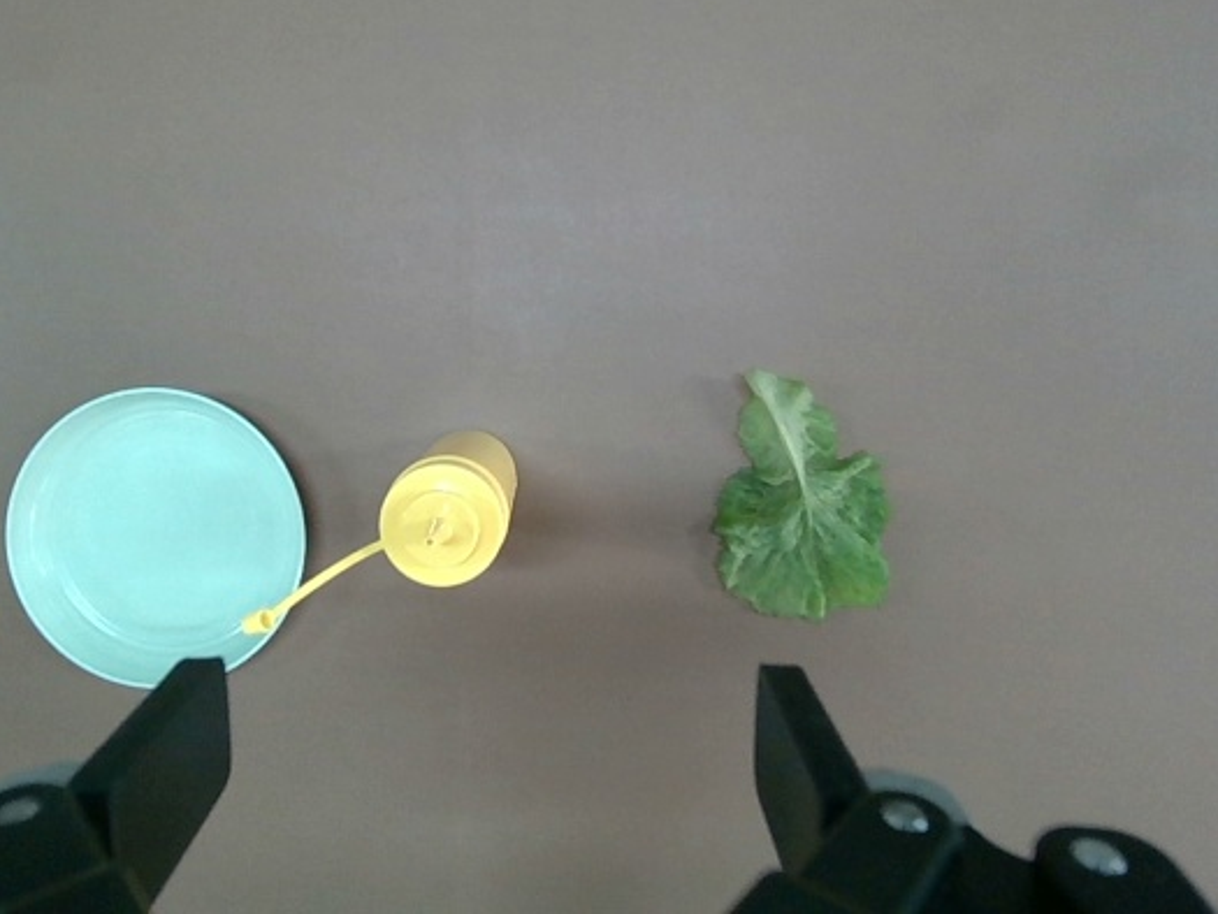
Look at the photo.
Q1. Check whether the width of the leaf is under 5 centimetres.
a. No b. Yes
A1. a

Q2. Sanity check: how long is the leaf really?
a. 4.6 centimetres b. 15.6 centimetres c. 8.5 centimetres
A2. b

